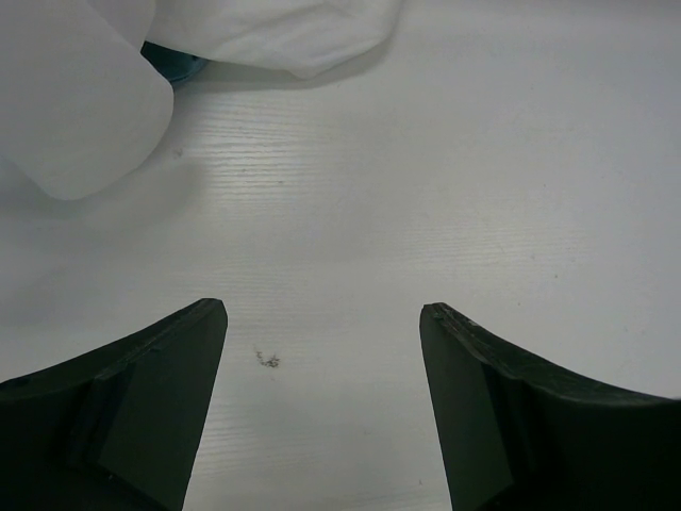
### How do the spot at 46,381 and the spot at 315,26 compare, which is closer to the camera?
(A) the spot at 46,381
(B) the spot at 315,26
(A) the spot at 46,381

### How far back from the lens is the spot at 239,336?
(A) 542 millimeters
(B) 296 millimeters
(B) 296 millimeters

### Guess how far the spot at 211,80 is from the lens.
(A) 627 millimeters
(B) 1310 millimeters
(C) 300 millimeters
(C) 300 millimeters

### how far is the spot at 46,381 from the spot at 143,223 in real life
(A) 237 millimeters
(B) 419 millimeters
(A) 237 millimeters

